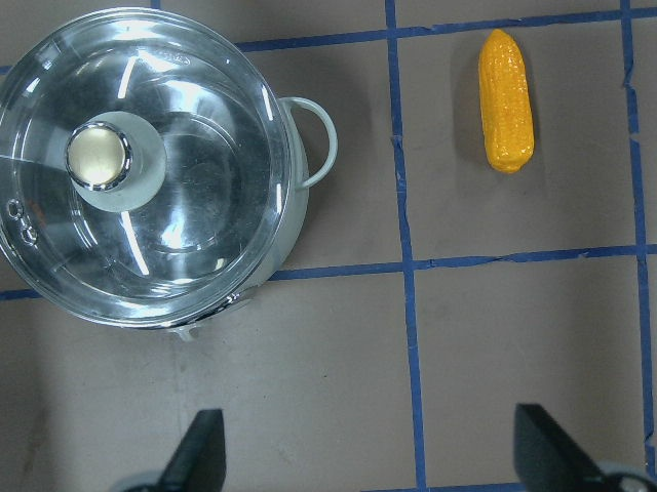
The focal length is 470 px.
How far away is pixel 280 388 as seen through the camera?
19.40 inches

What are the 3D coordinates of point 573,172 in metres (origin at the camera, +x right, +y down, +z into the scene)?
(0.240, -0.071, 0.477)

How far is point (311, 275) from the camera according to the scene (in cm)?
48.9

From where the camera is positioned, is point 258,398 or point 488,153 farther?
point 258,398

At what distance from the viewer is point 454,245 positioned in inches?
19.03

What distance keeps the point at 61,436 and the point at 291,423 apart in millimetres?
246

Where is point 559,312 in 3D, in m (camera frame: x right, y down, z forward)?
(0.229, 0.071, 0.481)

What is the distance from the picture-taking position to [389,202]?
1.589 ft

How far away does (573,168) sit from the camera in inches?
18.79

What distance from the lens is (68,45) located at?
1.186 feet

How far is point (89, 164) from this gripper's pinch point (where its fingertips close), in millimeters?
243

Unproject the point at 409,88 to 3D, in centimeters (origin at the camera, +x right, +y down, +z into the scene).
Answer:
(7.5, -15.6, 48.1)

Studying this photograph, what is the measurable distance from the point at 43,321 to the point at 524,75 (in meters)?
0.545

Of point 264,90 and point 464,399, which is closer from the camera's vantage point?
point 264,90

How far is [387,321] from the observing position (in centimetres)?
48.7

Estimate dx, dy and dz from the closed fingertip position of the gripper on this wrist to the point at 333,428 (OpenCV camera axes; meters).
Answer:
(-0.012, 0.133, 0.332)

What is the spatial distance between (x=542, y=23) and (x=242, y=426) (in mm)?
514

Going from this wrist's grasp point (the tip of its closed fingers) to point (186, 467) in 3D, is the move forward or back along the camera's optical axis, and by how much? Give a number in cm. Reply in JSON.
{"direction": "back", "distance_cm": 4.7}

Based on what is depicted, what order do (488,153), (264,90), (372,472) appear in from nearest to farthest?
(264,90) < (488,153) < (372,472)

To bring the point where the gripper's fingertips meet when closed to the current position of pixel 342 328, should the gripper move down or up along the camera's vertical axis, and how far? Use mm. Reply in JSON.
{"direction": "down", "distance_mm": 29}

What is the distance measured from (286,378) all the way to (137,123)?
0.293 metres

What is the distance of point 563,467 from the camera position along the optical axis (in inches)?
4.51

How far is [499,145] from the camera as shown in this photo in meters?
0.445

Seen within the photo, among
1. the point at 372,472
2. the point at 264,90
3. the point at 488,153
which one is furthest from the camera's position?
the point at 372,472

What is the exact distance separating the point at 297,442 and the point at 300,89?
1.197 feet

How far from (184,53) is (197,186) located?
108 mm
